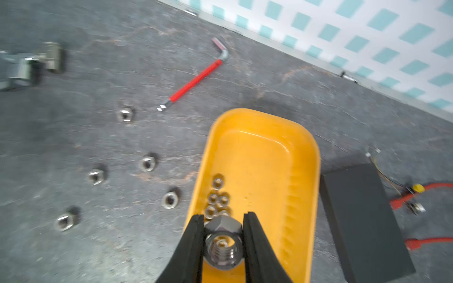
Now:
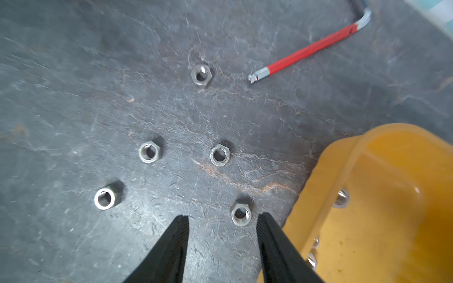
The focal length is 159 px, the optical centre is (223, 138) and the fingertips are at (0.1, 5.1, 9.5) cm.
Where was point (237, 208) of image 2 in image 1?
[166, 197]
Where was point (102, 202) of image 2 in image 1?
[62, 226]
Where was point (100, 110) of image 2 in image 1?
[55, 159]
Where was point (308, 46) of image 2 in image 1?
[193, 79]
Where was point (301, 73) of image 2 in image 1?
[195, 96]
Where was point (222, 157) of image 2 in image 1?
[149, 164]
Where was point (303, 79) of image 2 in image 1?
[197, 99]
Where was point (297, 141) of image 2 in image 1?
[201, 139]
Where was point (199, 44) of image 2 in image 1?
[122, 96]
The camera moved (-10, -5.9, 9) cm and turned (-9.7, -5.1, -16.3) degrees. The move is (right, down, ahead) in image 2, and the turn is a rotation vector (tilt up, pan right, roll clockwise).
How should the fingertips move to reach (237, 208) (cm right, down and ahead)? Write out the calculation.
Match in image 1: (166, 197)
Lens distortion: small
With the camera's turn undone = (166, 197) rotated by (9.7, 5.1, 16.3) degrees = (174, 152)
Disparity in x = 174 − 237 = -63 px
Pixels from centre = 174 − 223 = -49 px
Depth = (focal length × move right − pixels from centre × move ahead) ÷ disparity = (159 × (-10) − (-49) × 9) ÷ (-63) = (-1590 − (-441)) ÷ (-63) = -1149 ÷ (-63) = 18.2 cm
Right of the camera ≈ 1.7 cm
Down from the camera ≈ 7.4 cm
Offset = (right, down, depth) − fingertips = (1.7, 7.4, 18.2) − (0.1, 5.1, 9.5) = (1.6, 2.3, 8.7) cm
Between the fingers? no
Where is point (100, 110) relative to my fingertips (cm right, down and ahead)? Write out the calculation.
Match in image 1: (55, 159)
Lens distortion: small, but non-square pixels can throw off triangulation
Estimated depth ≈ 20.1 cm
Right of the camera ≈ -15.6 cm
Down from the camera ≈ -3.3 cm
Offset = (right, down, depth) − fingertips = (-15.6, -3.3, 20.1) − (0.1, 5.1, 9.5) = (-15.7, -8.4, 10.6) cm
Between the fingers? no
